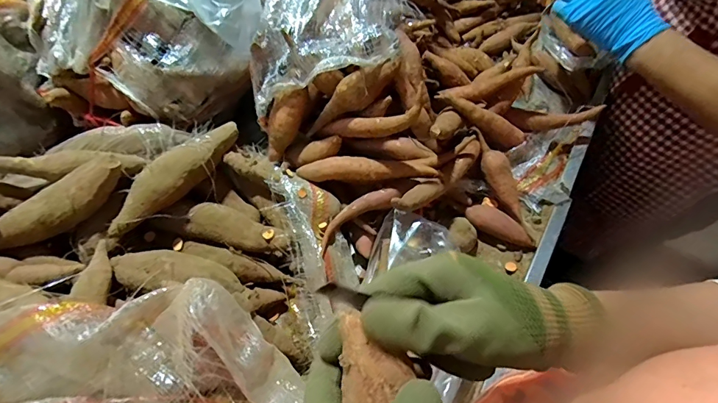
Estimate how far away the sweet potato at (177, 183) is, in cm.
52.3
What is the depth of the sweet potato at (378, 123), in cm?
51.3
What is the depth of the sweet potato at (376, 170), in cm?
53.5
